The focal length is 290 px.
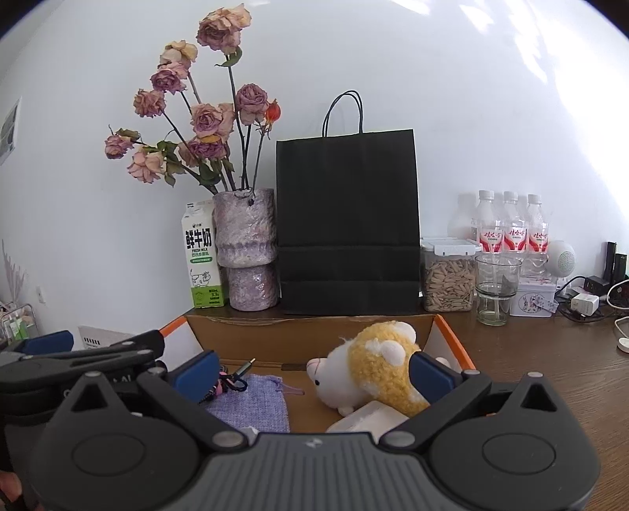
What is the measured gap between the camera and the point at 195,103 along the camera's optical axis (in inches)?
23.00

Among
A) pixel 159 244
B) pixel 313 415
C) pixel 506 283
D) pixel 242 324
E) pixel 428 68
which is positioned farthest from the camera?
pixel 159 244

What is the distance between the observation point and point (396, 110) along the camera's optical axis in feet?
1.675

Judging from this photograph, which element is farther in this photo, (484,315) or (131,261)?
(131,261)

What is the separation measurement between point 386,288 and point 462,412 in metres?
0.452

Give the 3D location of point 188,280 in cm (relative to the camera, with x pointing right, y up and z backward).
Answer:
(-33.6, 0.8, -72.8)

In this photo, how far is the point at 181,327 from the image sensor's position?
14.01 inches

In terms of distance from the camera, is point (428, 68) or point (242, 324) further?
point (428, 68)

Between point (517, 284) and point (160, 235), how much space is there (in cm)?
83.3

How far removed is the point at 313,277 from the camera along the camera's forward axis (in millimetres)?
534

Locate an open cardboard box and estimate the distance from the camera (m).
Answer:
(315, 339), 0.351 m

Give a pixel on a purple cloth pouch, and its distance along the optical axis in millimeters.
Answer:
[255,400], 254 millimeters

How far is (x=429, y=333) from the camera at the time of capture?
328 mm

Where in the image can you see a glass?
(495, 289)

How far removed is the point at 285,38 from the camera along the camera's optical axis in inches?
19.59

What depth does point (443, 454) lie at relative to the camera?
0.047 m

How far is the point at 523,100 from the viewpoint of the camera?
43.0 centimetres

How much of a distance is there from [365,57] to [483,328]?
590 mm

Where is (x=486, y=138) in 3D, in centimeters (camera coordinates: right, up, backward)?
(36.3, 30.7, -48.3)

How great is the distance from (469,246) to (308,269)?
0.295 m
